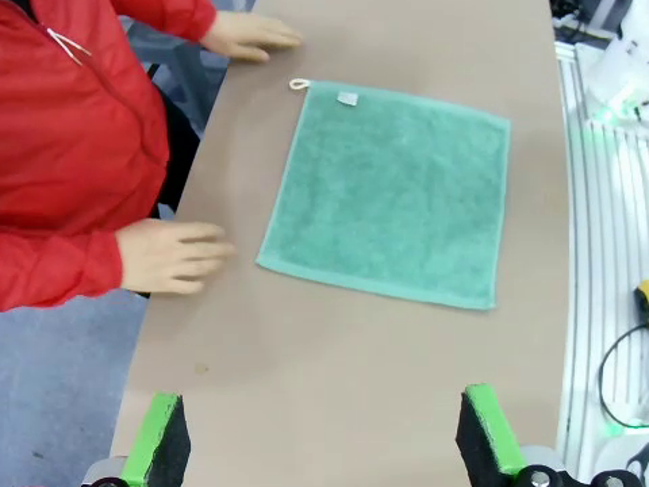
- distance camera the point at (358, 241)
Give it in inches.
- 27.5 inches
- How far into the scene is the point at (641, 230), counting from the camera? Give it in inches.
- 33.2 inches
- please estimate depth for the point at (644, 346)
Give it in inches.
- 29.7 inches
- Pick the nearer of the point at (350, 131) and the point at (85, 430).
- The point at (350, 131)
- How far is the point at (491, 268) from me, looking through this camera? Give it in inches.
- 26.6 inches
